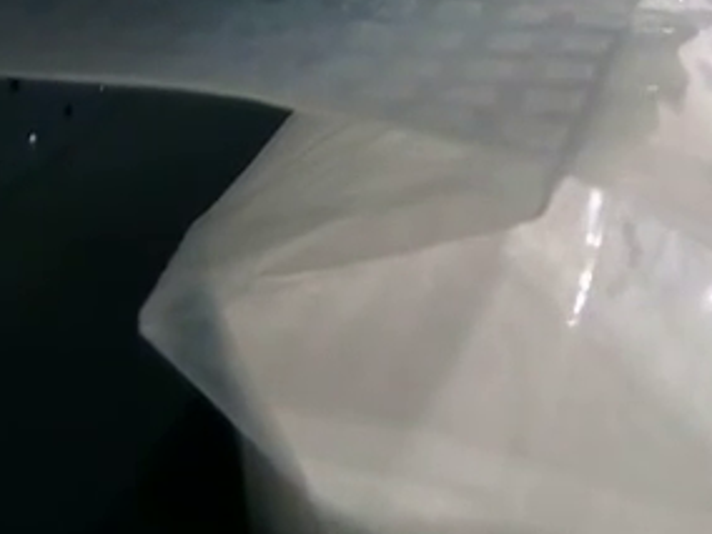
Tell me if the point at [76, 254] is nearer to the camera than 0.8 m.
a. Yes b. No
a
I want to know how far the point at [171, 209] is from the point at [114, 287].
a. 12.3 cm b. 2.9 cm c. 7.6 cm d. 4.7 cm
d
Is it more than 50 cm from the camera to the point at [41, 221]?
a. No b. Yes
a
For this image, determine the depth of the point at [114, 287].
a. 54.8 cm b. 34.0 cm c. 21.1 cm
b
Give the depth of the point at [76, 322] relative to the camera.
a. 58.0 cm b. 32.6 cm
b
